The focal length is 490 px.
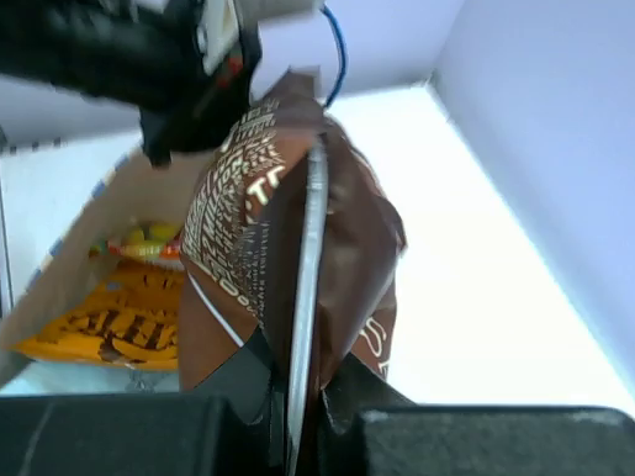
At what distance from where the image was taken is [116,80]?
23.2cm

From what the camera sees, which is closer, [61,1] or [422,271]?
[61,1]

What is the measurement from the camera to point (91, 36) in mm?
212

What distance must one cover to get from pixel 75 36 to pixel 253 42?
0.261ft

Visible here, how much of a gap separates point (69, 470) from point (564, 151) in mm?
763

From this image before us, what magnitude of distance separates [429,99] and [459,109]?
0.180ft

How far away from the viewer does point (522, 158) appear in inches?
29.94

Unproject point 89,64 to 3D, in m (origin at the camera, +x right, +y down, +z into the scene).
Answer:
(-0.105, -0.080, 0.220)

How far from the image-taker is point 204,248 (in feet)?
0.480

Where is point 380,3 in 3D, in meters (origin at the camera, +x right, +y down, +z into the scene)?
(0.095, -0.355, 0.736)

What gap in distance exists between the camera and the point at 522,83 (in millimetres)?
728

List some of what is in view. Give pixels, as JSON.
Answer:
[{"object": "packet", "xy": [268, 222]}]

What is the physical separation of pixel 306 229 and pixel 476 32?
32.03 inches

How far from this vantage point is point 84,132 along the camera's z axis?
737 mm

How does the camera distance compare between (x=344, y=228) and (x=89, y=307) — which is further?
(x=89, y=307)

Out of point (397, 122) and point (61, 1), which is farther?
point (397, 122)

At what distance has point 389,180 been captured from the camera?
2.443ft

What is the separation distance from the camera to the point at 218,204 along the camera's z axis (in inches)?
5.36
